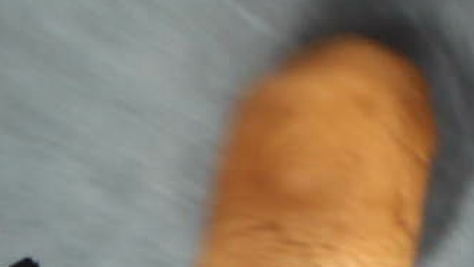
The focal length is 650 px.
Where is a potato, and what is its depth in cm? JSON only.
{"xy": [308, 254], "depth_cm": 13.4}
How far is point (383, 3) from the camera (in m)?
0.170
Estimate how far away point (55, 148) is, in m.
0.196
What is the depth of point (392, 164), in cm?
13.4
